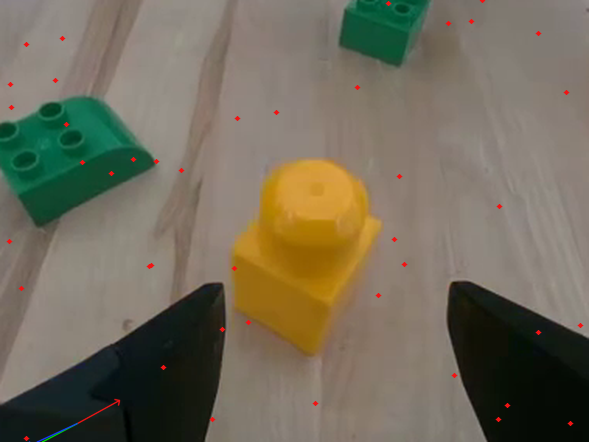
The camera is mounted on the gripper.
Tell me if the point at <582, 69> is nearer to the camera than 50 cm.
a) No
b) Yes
b)
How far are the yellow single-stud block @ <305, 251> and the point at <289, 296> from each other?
2 cm.
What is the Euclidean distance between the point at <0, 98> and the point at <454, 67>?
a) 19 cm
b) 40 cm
a)
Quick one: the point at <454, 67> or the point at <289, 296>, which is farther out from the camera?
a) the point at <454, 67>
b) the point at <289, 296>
a)
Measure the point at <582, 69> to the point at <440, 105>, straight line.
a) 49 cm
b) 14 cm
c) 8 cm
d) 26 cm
c)
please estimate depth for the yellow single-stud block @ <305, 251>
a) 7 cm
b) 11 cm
b)
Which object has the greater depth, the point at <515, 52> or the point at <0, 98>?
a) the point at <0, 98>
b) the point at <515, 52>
b)
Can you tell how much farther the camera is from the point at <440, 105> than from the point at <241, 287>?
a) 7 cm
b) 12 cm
a)
